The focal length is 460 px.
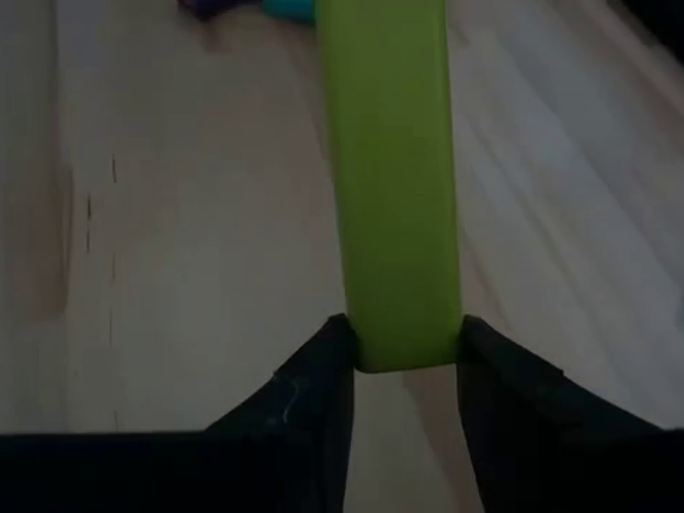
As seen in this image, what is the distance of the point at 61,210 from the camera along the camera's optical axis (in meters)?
0.19

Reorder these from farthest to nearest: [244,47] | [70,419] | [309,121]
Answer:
[244,47] > [309,121] > [70,419]

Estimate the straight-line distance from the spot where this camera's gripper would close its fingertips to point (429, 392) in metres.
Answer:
0.07

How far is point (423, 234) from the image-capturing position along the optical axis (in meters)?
0.09

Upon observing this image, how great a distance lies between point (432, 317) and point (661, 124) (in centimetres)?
26.8

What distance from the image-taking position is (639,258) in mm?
215

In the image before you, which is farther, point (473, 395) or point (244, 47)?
point (244, 47)

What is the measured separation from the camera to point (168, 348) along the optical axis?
0.538 feet

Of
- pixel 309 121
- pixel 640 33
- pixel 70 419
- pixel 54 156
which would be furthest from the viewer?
pixel 640 33

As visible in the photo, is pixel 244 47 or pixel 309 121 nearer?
pixel 309 121

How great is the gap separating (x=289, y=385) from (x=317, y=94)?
20.1cm

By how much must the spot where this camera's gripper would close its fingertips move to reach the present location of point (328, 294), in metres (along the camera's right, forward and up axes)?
(-0.020, 0.075, 0.004)

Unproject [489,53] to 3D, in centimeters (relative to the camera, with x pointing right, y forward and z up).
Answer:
(9.2, 28.4, 12.6)

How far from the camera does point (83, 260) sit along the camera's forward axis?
177 millimetres

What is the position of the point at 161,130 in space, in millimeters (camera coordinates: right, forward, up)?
(-83, 215, 58)

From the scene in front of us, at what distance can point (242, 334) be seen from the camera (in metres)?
0.17

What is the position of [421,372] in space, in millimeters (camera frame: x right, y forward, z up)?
(30, 171, -44)

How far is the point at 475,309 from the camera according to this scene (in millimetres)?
188

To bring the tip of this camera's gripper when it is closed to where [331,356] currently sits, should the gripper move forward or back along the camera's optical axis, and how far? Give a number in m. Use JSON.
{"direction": "back", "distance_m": 0.027}

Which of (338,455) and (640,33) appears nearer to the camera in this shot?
(338,455)

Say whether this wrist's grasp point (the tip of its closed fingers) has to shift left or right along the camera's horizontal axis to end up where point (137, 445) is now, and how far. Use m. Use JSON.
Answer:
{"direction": "left", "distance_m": 0.030}

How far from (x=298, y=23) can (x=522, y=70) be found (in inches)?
5.46

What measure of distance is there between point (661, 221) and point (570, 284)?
2.95 inches

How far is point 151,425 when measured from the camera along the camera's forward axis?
150 mm

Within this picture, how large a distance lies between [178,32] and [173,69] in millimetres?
31

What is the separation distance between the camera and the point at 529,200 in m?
0.22

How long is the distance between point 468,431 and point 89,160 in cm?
18.9
